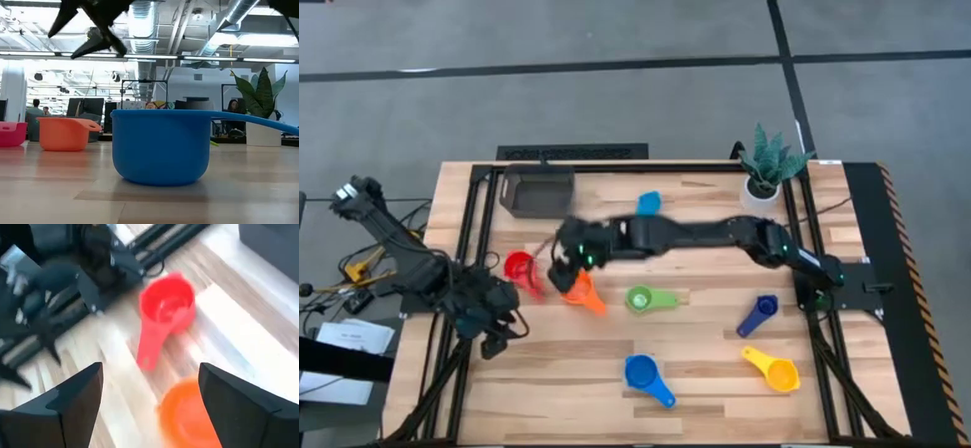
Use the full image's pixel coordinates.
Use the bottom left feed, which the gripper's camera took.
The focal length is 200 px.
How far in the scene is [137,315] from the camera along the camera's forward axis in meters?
0.35

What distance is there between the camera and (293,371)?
0.25 meters

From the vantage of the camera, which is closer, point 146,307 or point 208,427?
point 208,427

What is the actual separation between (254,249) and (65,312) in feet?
1.10

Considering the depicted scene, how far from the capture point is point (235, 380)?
8.5 centimetres

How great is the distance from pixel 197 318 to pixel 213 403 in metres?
0.23

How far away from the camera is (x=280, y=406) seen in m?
0.07

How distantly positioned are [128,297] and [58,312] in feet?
0.47

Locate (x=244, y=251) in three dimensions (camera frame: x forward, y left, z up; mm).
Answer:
(331, -148, 134)

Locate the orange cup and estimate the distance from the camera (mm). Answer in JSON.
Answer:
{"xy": [186, 410], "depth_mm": 270}

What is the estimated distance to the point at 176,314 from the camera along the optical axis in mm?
325

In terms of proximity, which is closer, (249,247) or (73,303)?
(249,247)

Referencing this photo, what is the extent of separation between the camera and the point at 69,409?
0.06m

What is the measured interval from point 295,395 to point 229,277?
18.4 centimetres

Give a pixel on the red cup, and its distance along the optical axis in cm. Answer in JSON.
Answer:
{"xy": [166, 302], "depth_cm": 33.8}

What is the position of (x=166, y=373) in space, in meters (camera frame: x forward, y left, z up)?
(0.297, -0.024, -0.054)

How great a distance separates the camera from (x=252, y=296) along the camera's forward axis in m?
0.30

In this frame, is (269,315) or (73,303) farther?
(73,303)

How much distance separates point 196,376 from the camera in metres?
0.28
